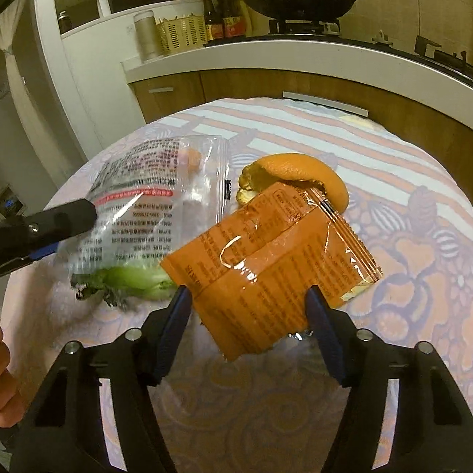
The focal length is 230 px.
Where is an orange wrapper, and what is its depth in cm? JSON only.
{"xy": [249, 271], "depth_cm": 11.5}
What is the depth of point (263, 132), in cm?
24.6
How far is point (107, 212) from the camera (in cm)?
10.7
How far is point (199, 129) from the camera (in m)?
0.273
